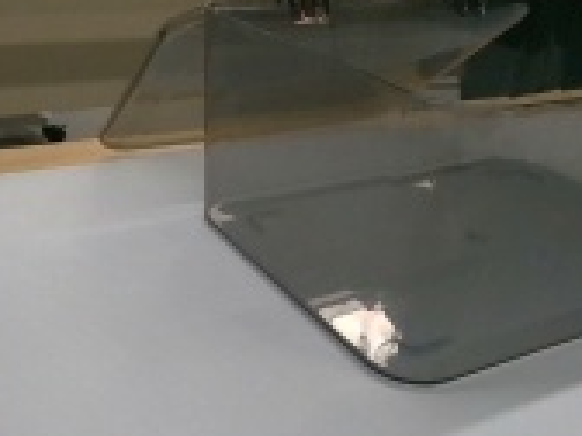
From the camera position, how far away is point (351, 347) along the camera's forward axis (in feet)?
0.88

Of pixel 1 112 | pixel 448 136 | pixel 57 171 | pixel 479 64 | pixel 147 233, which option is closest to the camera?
pixel 448 136

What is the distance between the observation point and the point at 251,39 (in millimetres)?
290

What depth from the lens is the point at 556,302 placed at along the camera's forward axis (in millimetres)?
273

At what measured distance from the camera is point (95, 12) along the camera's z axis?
4.604 ft

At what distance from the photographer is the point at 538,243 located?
25.3 cm

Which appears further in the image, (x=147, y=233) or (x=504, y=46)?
(x=504, y=46)

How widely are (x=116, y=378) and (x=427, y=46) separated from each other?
25.6 centimetres

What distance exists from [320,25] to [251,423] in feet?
0.69

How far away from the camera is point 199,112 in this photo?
0.43m

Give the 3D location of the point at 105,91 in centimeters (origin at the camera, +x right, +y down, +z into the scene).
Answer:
(-36.3, -24.4, 148.2)

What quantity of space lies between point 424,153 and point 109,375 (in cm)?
12.4

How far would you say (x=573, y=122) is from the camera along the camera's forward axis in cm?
23.7

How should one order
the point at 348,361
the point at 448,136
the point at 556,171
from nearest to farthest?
the point at 448,136
the point at 556,171
the point at 348,361

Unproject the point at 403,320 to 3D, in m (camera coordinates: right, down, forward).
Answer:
(0.036, 0.033, 0.244)

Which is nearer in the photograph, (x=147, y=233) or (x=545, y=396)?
(x=545, y=396)

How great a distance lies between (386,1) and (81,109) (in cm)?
118.3

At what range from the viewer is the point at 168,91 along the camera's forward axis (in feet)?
1.33

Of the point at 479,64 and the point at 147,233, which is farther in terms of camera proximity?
the point at 479,64

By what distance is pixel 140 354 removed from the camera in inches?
10.17

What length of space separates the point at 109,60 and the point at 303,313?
126.3 centimetres

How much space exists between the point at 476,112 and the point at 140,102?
24.0 cm

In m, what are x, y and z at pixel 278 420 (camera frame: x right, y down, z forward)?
(-0.004, 0.064, 0.232)
